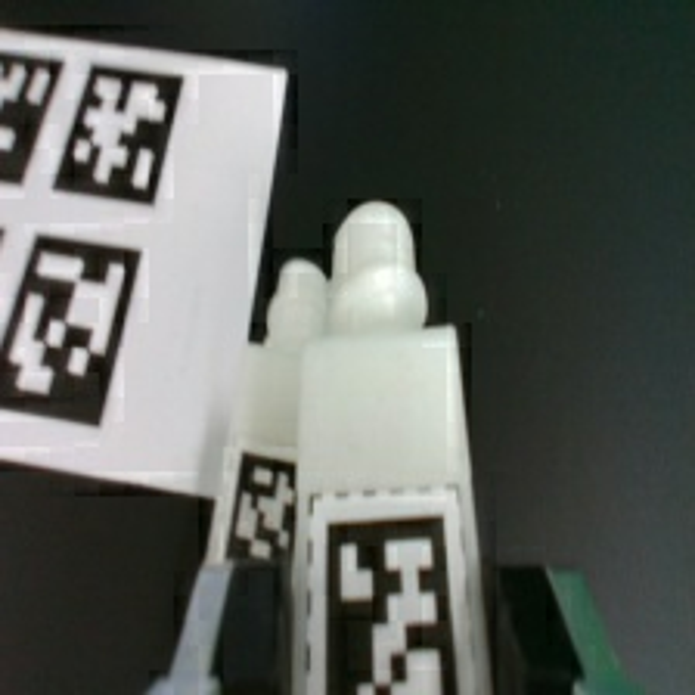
Q1. which is deeper the spot at (395, 60) or the spot at (156, 656)
A1. The spot at (395, 60).

Q2. From this vantage point, how far off is the spot at (463, 153)? Roughly is fine.
A2. 23 cm.

Q3. Distance between the spot at (13, 432) and the spot at (479, 116) please
Roughly is fine.
A3. 21 cm.

Q4. So how far is the spot at (463, 153) from the spot at (156, 656)? Roughly is fine.
A4. 17 cm.

Q5. What distance separates the spot at (13, 432) from the camera? Roughly is fine.
A5. 18 cm.

Q6. the spot at (274, 501) vs the spot at (479, 116), which is further away
A6. The spot at (479, 116).

Q7. I'd like the distance from the camera to the spot at (122, 290). Roughly is fine.
A7. 20 cm.

